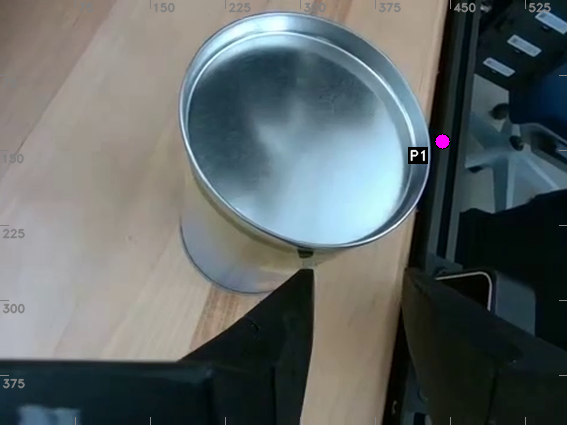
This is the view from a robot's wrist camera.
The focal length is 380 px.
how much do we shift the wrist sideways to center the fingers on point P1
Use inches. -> right 2.6 inches
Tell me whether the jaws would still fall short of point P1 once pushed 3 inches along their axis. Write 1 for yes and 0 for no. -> 1
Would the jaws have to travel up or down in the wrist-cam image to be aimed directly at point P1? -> up
